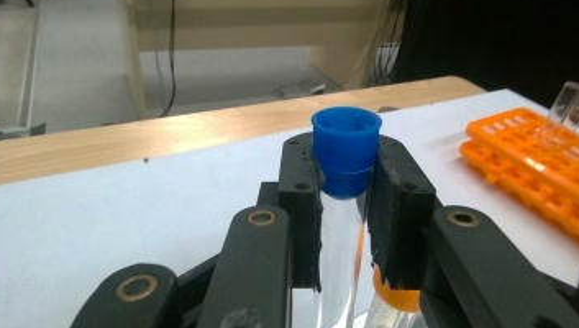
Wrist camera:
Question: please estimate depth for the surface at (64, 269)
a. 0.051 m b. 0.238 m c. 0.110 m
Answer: b

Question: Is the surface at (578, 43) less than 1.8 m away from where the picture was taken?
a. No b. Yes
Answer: b

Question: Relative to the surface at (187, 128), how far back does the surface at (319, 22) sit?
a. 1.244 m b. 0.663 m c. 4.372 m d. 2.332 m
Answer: a

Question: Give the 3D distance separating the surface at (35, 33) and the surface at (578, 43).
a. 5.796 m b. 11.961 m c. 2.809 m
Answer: c

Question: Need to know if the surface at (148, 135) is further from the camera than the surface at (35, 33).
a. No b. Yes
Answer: a

